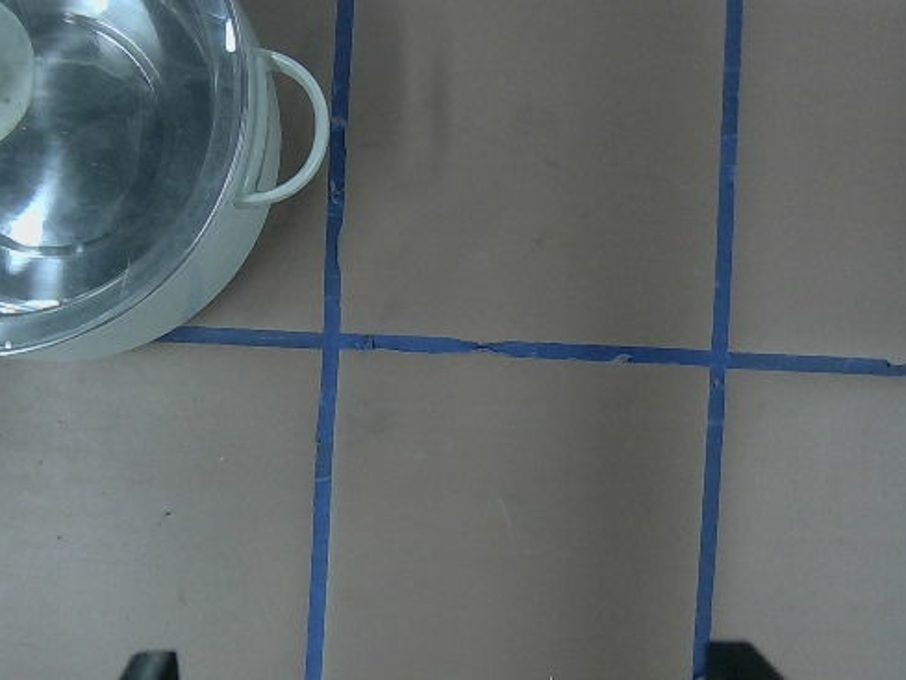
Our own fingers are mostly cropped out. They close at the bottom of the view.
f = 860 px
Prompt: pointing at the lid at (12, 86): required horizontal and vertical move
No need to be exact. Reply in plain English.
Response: Relative to where the gripper currently aims, the lid at (12, 86) lies 0.16 meters left and 0.14 meters up.

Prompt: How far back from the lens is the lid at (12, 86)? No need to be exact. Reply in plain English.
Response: In this image, the depth of the lid at (12, 86) is roughly 0.35 meters.

